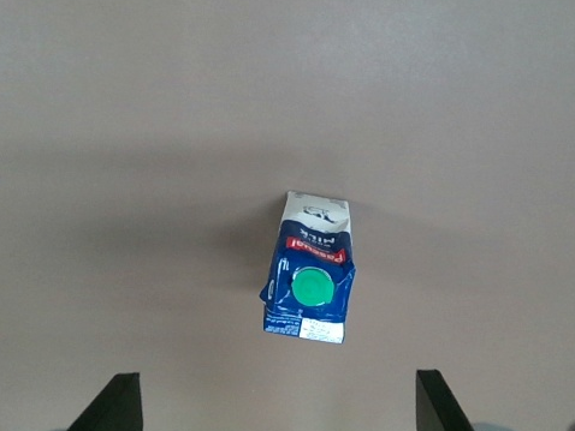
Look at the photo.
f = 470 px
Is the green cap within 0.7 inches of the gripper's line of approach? No
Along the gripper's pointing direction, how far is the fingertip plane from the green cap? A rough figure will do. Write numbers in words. Nine inches
